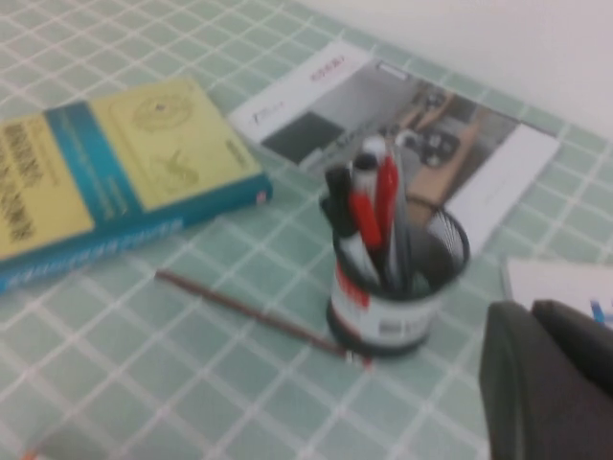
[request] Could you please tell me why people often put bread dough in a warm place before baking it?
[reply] The warmth helps the yeast work faster, so the dough rises.
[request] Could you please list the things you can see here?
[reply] I can see a thick book, a cup holding several pens, a thin reddish-brown stick, some printed papers and a checkered surface.
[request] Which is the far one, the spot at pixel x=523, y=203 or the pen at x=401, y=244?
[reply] The spot at pixel x=523, y=203
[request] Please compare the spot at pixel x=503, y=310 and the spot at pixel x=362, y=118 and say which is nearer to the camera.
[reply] The spot at pixel x=503, y=310
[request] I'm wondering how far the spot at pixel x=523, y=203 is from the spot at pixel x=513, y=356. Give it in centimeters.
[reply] 50.6 centimeters
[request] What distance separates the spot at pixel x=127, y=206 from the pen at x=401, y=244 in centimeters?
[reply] 24.6 centimeters
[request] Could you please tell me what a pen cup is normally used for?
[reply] It is normally used to keep pens and other writing tools upright and within easy reach.
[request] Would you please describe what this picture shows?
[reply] A slightly blurry view shows a green and white checkered surface with a cup of pens in the middle, a yellow and blue book on the left, printed papers behind and a thin reddish-brown stick in front, with a dark shape at the lower right edge.
